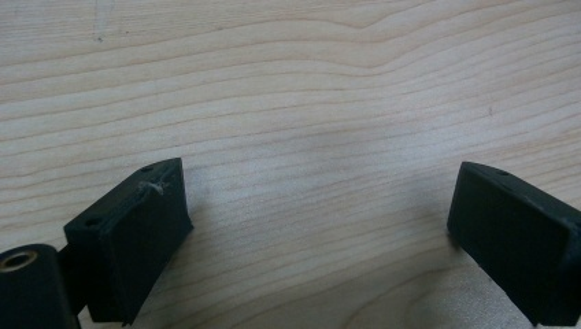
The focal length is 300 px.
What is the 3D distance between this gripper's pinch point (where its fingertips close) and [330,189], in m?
0.01

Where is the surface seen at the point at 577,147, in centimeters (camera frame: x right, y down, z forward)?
(10.9, -0.7, 11.2)

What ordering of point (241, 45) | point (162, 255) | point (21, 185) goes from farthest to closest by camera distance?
point (241, 45) → point (21, 185) → point (162, 255)

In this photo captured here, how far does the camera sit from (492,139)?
0.373 ft

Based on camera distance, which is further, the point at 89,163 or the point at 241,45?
the point at 241,45

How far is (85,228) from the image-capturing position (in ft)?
0.18

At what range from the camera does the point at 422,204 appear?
10.2 cm

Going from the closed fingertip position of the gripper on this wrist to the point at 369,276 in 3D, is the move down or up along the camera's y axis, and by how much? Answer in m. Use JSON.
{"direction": "down", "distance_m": 0.027}

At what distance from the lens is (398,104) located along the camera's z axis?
12.0 centimetres

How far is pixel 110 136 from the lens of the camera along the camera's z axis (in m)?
0.11

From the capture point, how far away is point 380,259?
94 millimetres

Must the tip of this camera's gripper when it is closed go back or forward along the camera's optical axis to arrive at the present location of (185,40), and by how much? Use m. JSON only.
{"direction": "forward", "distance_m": 0.021}

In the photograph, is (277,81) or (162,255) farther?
(277,81)

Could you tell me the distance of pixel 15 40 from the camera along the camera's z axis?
0.13 m

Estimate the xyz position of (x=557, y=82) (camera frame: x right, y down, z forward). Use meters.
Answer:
(0.114, -0.035, 0.126)

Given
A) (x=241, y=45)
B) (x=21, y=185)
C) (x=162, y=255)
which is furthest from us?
(x=241, y=45)

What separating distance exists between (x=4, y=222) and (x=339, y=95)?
12.7cm

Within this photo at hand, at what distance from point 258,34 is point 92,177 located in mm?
91

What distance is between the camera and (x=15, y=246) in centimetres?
9.5

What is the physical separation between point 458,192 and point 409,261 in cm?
2.7

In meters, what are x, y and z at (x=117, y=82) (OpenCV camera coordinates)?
(-0.073, -0.034, 0.124)

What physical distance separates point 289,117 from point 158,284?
7.3 centimetres

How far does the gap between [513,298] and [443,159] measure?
2.08 inches

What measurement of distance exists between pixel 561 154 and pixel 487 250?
2.67 inches

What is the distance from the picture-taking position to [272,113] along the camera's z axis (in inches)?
4.65

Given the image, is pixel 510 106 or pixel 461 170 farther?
pixel 510 106

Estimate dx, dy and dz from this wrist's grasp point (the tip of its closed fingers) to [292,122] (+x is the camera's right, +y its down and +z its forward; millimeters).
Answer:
(-9, -24, 3)
